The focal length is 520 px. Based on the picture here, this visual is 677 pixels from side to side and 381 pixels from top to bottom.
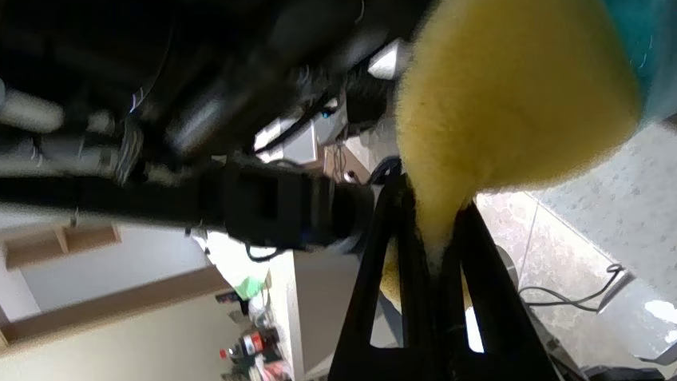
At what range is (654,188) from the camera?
11.04 inches

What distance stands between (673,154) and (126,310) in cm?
363.0

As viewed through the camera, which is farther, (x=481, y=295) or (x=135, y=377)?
(x=135, y=377)

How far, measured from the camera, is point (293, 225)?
0.50m

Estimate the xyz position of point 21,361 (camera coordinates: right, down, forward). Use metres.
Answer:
(-1.901, 1.032, 3.199)

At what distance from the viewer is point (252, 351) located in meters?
1.76

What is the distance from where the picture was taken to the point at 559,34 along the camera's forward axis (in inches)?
4.12

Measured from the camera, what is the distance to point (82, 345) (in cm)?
332.3

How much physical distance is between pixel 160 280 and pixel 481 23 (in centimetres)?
387.3

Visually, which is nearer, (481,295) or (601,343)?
(481,295)

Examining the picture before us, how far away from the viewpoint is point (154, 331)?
348.9 centimetres

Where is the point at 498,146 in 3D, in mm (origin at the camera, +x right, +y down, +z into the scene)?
(32, -9, 100)

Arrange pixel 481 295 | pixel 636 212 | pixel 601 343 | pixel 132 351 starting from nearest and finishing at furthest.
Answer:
1. pixel 481 295
2. pixel 636 212
3. pixel 601 343
4. pixel 132 351

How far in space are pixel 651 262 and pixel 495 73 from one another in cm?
25.7

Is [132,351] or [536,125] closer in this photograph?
[536,125]

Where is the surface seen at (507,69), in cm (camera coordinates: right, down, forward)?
(3.3, -2.4, 10.1)

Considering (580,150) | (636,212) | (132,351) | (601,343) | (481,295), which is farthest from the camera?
(132,351)

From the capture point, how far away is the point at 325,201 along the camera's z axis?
0.52m

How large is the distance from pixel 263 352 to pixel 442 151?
1.78 meters

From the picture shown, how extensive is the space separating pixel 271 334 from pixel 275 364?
10.2cm

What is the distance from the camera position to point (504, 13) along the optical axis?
0.328ft

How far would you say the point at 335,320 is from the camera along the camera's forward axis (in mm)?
1688
